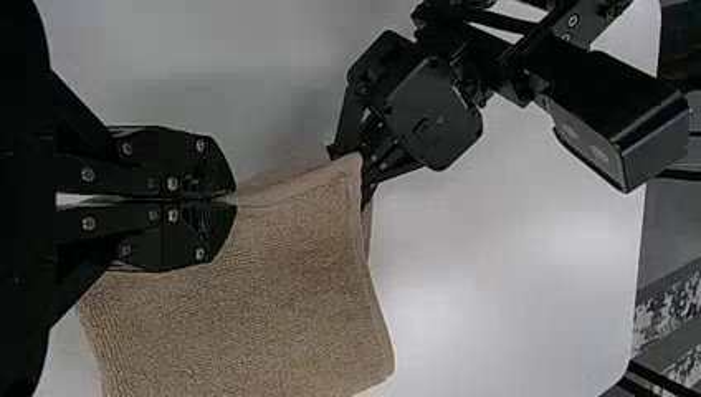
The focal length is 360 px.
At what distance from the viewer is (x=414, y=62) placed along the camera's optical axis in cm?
17.7

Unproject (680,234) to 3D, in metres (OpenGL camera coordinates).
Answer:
(2.307, -0.264, -2.530)

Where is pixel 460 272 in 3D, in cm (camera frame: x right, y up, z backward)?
(11.1, -8.0, -38.0)

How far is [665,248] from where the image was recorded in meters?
2.461

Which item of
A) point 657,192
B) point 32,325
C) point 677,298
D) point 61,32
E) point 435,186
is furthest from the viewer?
point 677,298

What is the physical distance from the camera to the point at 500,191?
0.388 metres

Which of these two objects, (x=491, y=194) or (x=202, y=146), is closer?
(x=202, y=146)

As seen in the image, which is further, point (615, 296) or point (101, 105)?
point (615, 296)

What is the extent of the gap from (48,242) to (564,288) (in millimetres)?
536

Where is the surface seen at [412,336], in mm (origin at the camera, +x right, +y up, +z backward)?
(58, -142, -363)

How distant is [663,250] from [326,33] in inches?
122.21

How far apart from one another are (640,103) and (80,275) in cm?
20.4

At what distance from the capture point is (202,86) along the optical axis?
0.238 metres

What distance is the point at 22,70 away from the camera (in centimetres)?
11.0

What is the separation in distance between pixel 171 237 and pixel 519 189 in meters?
0.367

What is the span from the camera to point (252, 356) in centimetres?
22.4

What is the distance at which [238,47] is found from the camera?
0.801ft

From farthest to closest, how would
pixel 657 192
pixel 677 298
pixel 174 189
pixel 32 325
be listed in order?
pixel 677 298 > pixel 657 192 > pixel 174 189 > pixel 32 325

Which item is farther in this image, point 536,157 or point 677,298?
point 677,298

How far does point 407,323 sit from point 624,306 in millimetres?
433

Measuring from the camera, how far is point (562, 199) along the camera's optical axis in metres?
0.444

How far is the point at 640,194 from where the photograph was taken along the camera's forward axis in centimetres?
53.3

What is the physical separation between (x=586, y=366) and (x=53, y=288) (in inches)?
25.96
